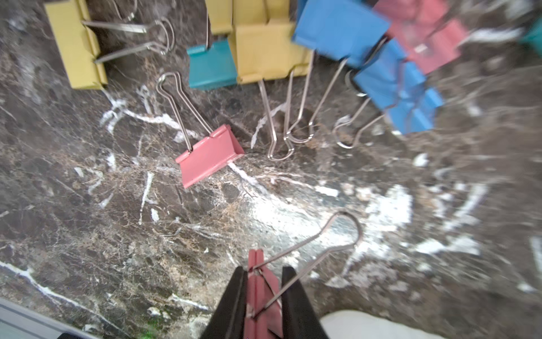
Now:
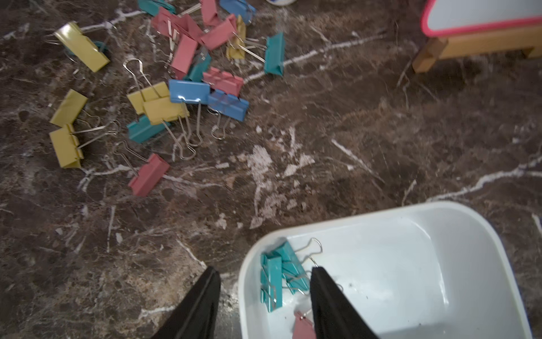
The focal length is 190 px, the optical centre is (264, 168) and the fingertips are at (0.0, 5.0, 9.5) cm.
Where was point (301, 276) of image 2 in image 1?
out of view
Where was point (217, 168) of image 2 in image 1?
[316, 191]
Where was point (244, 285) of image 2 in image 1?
out of view
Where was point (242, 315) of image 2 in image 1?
out of view
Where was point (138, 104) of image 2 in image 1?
[219, 17]
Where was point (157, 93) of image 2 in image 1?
[267, 8]
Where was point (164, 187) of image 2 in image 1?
[227, 181]
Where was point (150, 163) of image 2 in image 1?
[215, 139]
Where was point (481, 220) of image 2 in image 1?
out of view
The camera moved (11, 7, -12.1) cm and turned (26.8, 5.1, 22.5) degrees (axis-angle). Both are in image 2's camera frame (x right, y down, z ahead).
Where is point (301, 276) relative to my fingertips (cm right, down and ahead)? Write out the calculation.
Match in image 1: out of view, so can't triangulate
Depth ≈ 21.3 cm
Right of the camera ≈ 4.1 cm
Down from the camera ≈ 11.3 cm
From the fingertips = (right, down, depth) - fingertips = (4.1, 11.3, 21.3) - (0.0, 5.0, 9.5) = (4.1, 6.3, 11.8) cm
Would closing now pinch that exact spot? no
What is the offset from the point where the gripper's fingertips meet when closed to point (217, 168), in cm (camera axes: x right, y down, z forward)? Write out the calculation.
Match in image 1: (316, 191)
Lens distortion: small
With the camera's turn undone = (316, 191) rotated by (-26.8, -5.1, -22.5) degrees = (329, 266)
Disparity in x = 329 - 217 = 112 px
Pixels from centre = 329 - 264 = 65 px
Depth = (focal length × move right - pixels from centre × move ahead) / disparity = (190 × 11 - 65 × (-12.1)) / 112 = (2090 - (-786.5)) / 112 = 2876.5 / 112 = 25.7 cm
Right of the camera = (x - centre x) × depth / focal length = (217 - 264) × 25.7 / 190 = -6.4 cm
Down from the camera = (y - centre y) × depth / focal length = (168 - 168) × 25.7 / 190 = 0.0 cm
From the fingertips = (right, down, depth) - fingertips = (-6.4, 0.0, 25.7) - (0.0, 5.0, 9.5) = (-6.4, -5.0, 16.2) cm
Would closing now pinch that exact spot? no
